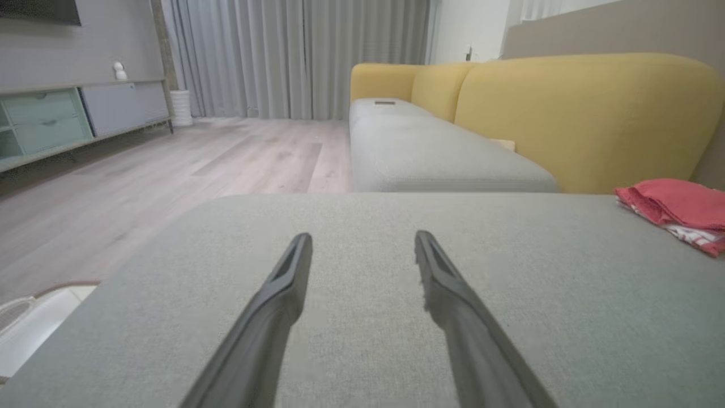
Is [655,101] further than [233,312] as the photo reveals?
Yes

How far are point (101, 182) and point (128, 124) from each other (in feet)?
2.745

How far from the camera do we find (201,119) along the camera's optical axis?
340.4cm

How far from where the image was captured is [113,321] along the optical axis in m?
0.253

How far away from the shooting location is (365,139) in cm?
114.3

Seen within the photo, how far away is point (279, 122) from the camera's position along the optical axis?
11.160ft

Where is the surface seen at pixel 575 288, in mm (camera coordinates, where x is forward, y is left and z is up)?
(289, -228, -78)

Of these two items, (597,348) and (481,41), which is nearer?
(597,348)

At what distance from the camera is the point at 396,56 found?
11.461 feet

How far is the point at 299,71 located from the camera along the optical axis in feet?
11.456

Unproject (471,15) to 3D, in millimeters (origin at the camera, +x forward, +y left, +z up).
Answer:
(2158, -875, 1604)

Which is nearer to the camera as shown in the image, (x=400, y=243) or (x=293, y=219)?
(x=400, y=243)

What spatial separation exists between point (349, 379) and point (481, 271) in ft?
0.613

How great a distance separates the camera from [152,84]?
2.306m

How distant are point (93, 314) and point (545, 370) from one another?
421mm

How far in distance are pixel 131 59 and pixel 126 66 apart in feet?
0.359

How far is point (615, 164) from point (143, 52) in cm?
376.6

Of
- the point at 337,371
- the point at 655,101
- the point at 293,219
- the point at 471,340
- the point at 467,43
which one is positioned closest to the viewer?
the point at 471,340

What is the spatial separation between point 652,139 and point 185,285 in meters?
1.016

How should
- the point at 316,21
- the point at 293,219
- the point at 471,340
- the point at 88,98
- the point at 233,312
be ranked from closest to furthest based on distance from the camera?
the point at 471,340 < the point at 233,312 < the point at 293,219 < the point at 88,98 < the point at 316,21

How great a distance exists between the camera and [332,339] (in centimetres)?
23.7

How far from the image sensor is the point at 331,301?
272 mm

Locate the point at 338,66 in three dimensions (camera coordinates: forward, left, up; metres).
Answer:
(3.511, 0.296, 1.910)
